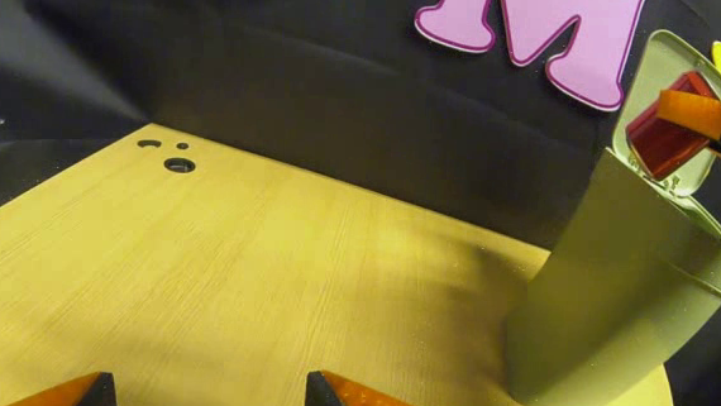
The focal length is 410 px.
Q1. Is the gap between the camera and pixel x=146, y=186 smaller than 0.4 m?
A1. No.

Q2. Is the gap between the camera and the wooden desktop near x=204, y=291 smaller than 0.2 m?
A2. No.

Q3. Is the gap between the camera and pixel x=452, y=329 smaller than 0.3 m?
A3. No.

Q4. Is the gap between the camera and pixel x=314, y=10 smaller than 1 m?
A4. Yes.

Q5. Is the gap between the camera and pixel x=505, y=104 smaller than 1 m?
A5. Yes.

